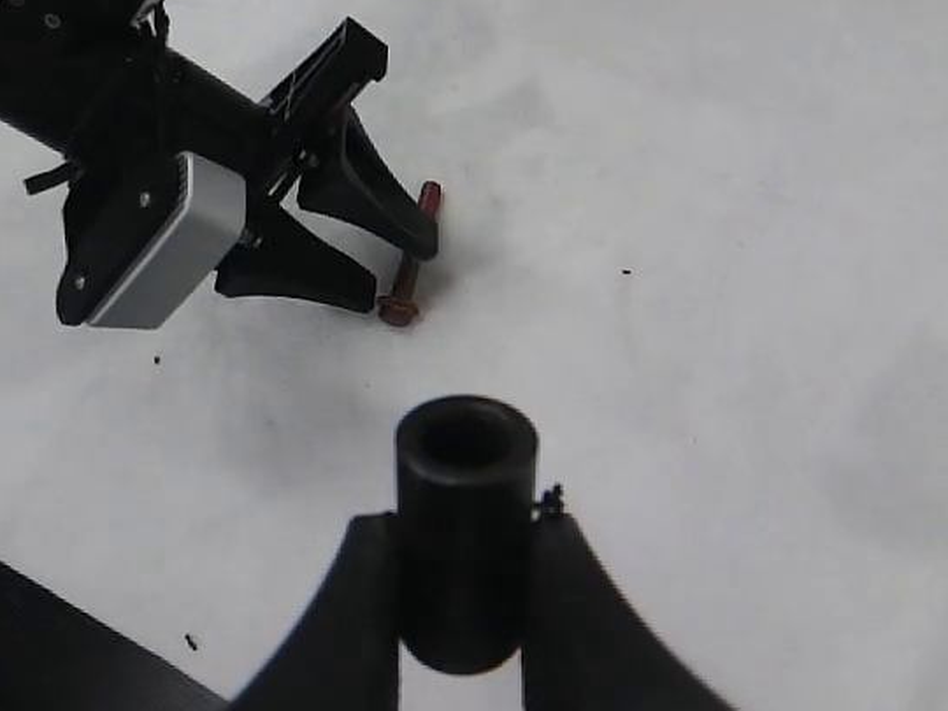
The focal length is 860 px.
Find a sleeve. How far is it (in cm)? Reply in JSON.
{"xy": [467, 490], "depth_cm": 9.7}
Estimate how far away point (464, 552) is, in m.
0.101
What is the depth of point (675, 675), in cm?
8.2
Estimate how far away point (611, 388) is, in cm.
39.1
